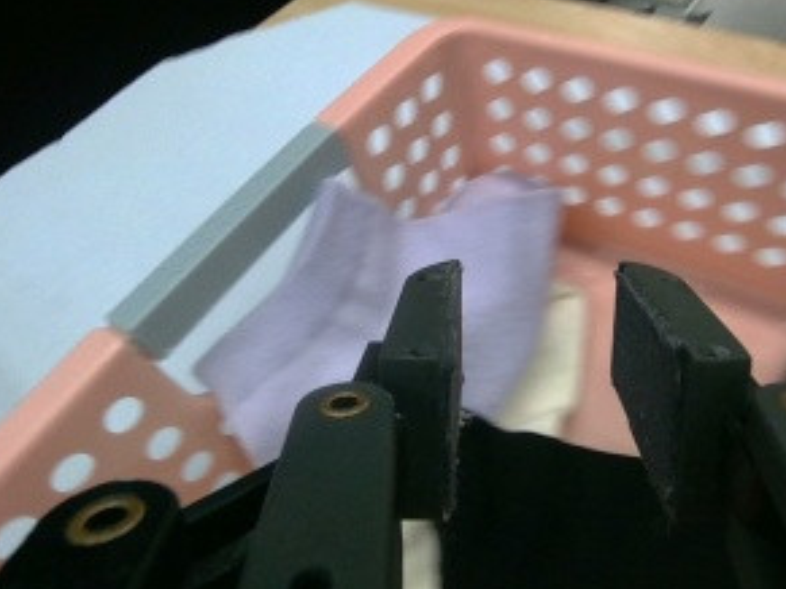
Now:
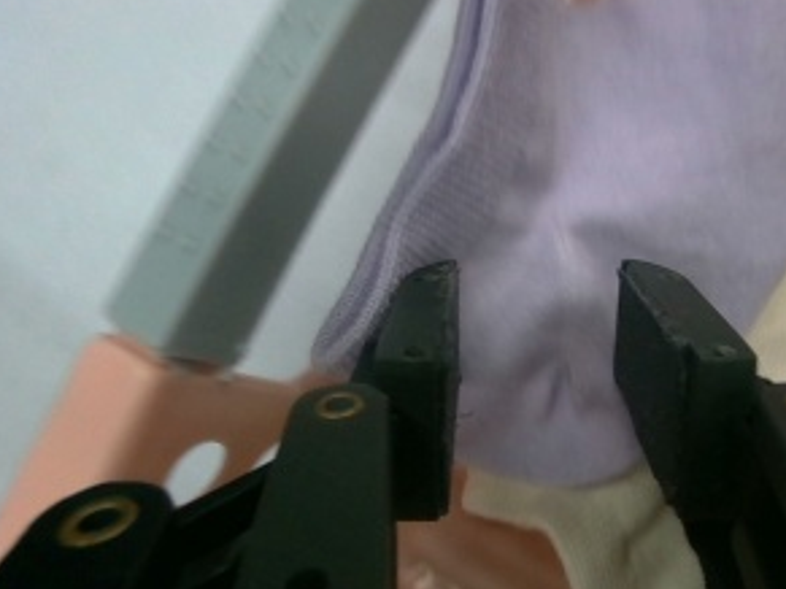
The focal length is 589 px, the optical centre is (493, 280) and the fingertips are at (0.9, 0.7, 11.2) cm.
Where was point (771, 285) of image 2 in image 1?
[509, 387]
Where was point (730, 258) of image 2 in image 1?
[487, 367]
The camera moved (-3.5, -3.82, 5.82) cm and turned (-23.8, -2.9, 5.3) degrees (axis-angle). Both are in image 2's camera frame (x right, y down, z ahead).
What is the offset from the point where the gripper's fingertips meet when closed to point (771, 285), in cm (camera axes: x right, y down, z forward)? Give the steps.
Same point in image 1: (509, 387)
Lens distortion: small
Without the rotation = (509, 387) rotated by (23.8, 2.9, -5.3) degrees = (538, 135)
Disparity in x = 538 - 771 = -233 px
Pixels from centre = 538 - 493 = 45 px
Depth = (focal length * move right - pixels from centre * move ahead) / disparity = (589 * (-3.5) - 45 * 5.82) / (-233) = (-2061.5 - 261.9) / (-233) = -2323.4 / (-233) = 10.0 cm
Right of the camera = (x - centre x) * depth / focal length = (771 - 493) * 10.0 / 589 = 4.7 cm
Down from the camera = (y - centre y) * depth / focal length = (285 - 280) * 10.0 / 589 = 0.1 cm
From the fingertips = (right, down, depth) - fingertips = (4.7, 0.1, 10.0) - (0.9, 0.7, 11.2) = (3.8, -0.6, -1.2) cm
Between the fingers? maybe
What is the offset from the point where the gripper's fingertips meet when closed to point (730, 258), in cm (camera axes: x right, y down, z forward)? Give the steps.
Same point in image 1: (487, 367)
Lens distortion: small
Without the rotation = (487, 367) rotated by (23.8, 2.9, -5.3) degrees = (514, 117)
Disparity in x = 514 - 730 = -216 px
Pixels from centre = 514 - 493 = 21 px
Depth = (focal length * move right - pixels from centre * move ahead) / disparity = (589 * (-3.5) - 21 * 5.82) / (-216) = (-2061.5 - 122.22) / (-216) = -2183.72 / (-216) = 10.1 cm
Right of the camera = (x - centre x) * depth / focal length = (730 - 493) * 10.1 / 589 = 4.1 cm
Down from the camera = (y - centre y) * depth / focal length = (258 - 280) * 10.1 / 589 = -0.4 cm
From the fingertips = (right, down, depth) - fingertips = (4.1, -0.4, 10.1) - (0.9, 0.7, 11.2) = (3.2, -1.1, -1.1) cm
Between the fingers? maybe
